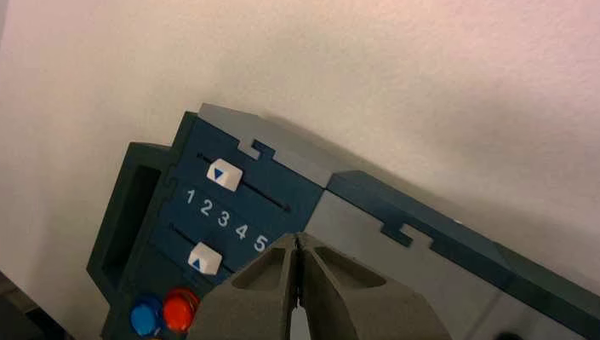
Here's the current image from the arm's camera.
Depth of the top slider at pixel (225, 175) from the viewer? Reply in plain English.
21 centimetres or so.
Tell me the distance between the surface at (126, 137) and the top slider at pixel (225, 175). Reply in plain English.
Looks like 22 centimetres.
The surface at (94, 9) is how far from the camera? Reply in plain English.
Its depth is about 39 centimetres.
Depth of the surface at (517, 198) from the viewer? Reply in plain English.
That's 25 centimetres.
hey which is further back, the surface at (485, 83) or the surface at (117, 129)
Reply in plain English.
It would be the surface at (117, 129).
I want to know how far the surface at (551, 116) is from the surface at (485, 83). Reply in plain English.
About 4 centimetres.
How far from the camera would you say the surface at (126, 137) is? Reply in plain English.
Roughly 37 centimetres.
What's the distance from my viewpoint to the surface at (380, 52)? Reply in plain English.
28 centimetres, roughly.
